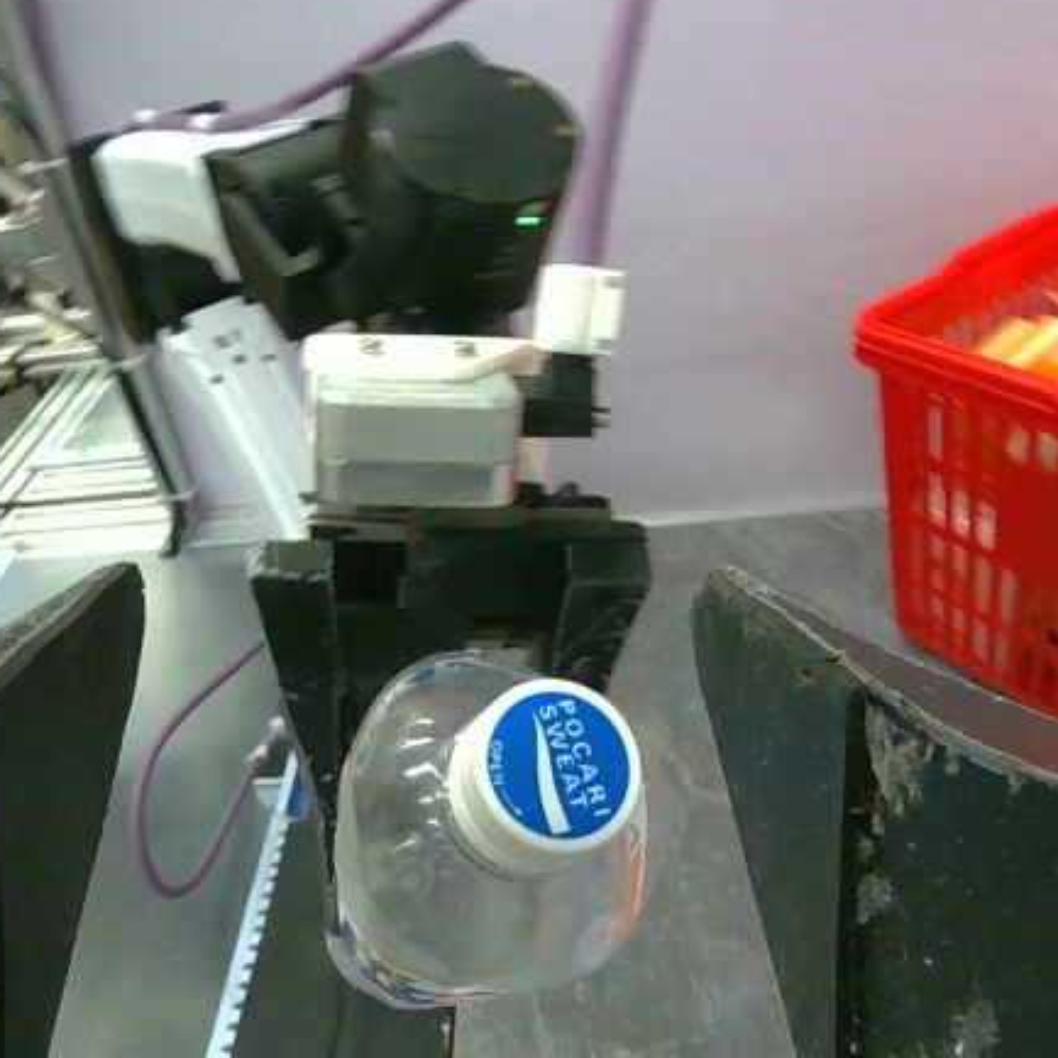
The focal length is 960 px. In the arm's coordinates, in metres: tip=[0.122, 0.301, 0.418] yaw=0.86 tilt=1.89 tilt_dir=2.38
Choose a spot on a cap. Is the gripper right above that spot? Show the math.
Cap: pixel (548, 770)
Spot straight below the gripper: (451, 750)
Gap right in the image ~ 0.016 m
Gap up in the image ~ -0.008 m
Image right, in the arm's axes = (cos(yaw), sin(yaw)) = (cos(0.86), sin(0.86)) = (0.652, 0.758)
Image up, in the arm's axes = (-sin(yaw), cos(yaw)) = (-0.758, 0.652)
Move = gap right * image right + gap up * image up = 0.016 * (0.652, 0.758) + (-0.008) * (-0.758, 0.652) = (0.016, 0.007) m
Goal = tip + move = (0.122, 0.301) + (0.016, 0.007) = (0.138, 0.308) m
Distance to move = sqrt(0.016**2 + 0.007**2) = 0.017 m
Lined up (within 0.02 m)? 0.017 < 0.02, so yes
